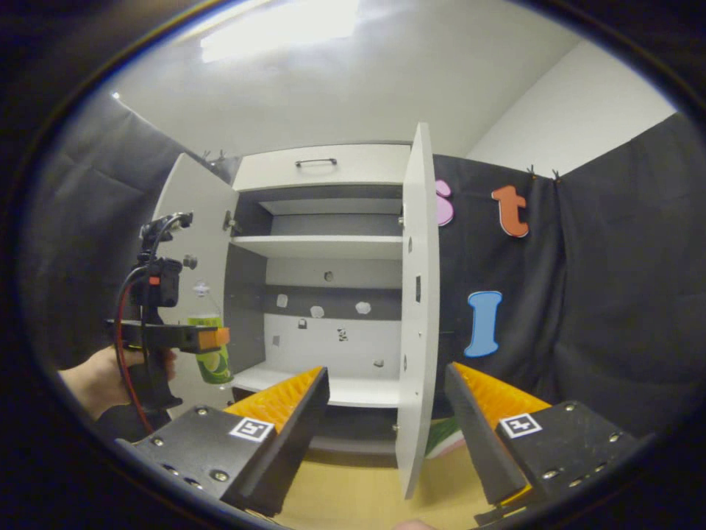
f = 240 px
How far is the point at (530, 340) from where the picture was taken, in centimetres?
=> 78.0 cm.
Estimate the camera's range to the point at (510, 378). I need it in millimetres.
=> 771 mm.
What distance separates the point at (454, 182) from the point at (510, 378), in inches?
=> 41.5 in.
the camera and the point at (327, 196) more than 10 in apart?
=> Yep.
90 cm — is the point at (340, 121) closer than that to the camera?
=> Nope.
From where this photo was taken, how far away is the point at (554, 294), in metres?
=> 0.806 m.
